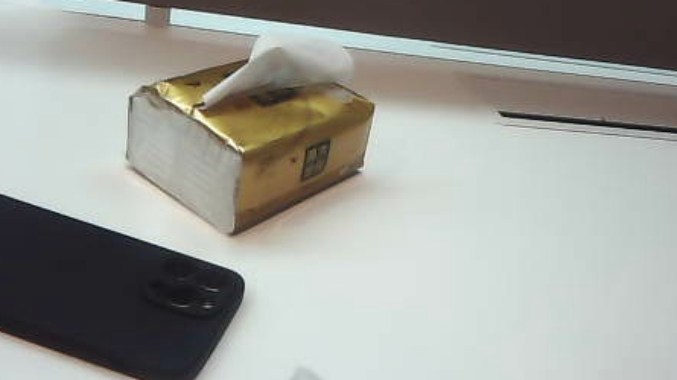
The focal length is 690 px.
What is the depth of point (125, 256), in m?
0.36
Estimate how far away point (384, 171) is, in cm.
51.8
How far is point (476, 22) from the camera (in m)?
0.73
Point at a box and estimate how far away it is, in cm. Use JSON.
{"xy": [250, 146], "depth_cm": 38.9}
